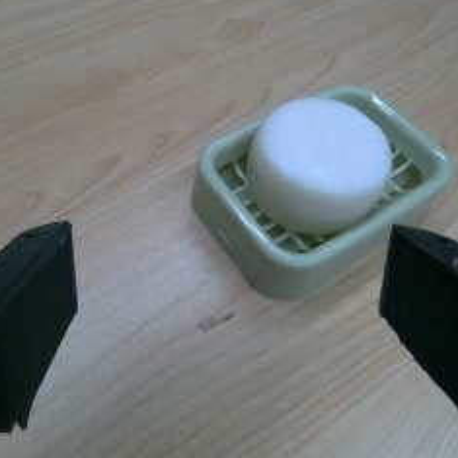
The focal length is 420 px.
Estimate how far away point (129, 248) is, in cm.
21.9
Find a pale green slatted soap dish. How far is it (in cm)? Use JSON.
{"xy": [289, 260], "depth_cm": 18.4}
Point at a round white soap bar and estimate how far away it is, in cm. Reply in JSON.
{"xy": [320, 151], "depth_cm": 19.1}
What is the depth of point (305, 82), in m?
0.295
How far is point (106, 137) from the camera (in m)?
0.258
